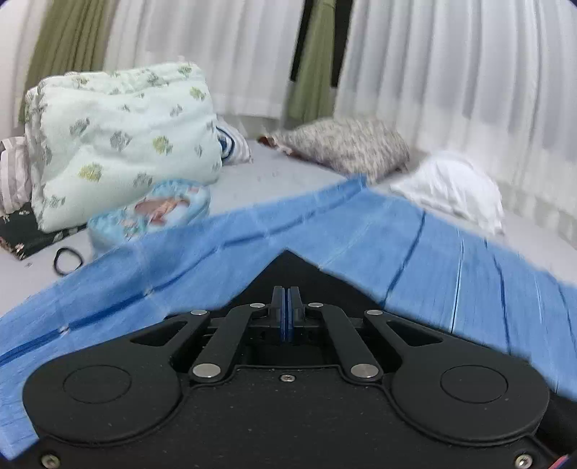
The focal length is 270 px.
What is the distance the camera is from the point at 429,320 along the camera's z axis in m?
0.291

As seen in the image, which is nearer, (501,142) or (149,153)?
(149,153)

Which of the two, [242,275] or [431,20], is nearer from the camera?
[242,275]

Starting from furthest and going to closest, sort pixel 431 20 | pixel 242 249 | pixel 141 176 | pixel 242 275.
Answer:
pixel 431 20
pixel 141 176
pixel 242 249
pixel 242 275

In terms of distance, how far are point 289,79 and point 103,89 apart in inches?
51.20

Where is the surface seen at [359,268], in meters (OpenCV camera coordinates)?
(0.108, 0.062, 0.385)

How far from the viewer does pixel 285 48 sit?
4.349ft

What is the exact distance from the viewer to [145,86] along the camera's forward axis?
0.492 m

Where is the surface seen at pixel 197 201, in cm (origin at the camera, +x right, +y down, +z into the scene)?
(-13.6, -3.8, 39.5)

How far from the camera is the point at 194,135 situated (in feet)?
1.805

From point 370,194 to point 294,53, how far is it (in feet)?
4.156

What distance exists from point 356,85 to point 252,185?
3.985ft

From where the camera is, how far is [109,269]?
23.4cm

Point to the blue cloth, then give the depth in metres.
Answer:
(360,231), 0.500 metres

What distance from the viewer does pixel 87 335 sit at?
0.187m

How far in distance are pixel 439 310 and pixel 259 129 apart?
1.436 metres

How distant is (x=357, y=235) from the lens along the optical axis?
0.482 m

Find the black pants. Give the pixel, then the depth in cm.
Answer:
[288,269], 35.3 cm

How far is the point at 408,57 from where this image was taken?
1223mm
